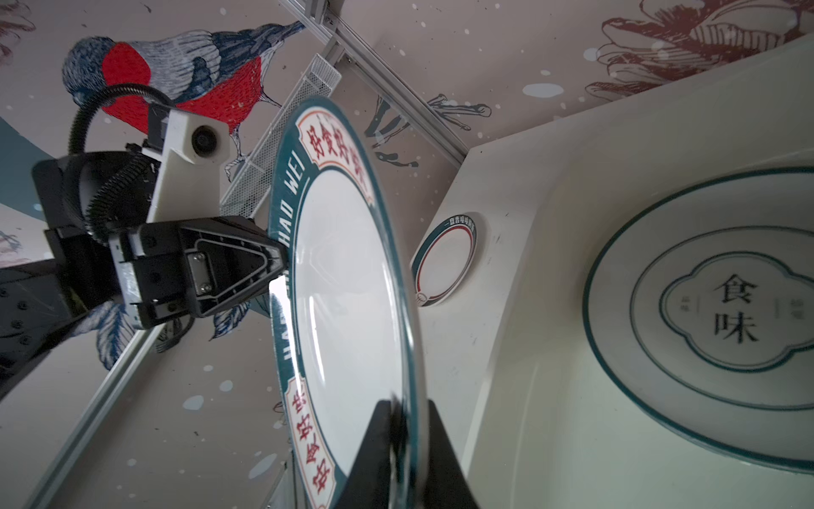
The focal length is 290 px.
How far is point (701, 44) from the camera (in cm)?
30.5
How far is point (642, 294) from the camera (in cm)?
23.5
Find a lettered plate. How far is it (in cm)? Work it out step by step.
Location: (699, 297)
Opposite edges: (698, 185), (698, 443)
Apparent size = 443 - 185 = 258 px
Real size: about 17.7 cm
Depth = focal length * real size / apparent size = 290 * 17.7 / 258 = 19.9 cm
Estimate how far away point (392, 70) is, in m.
0.62
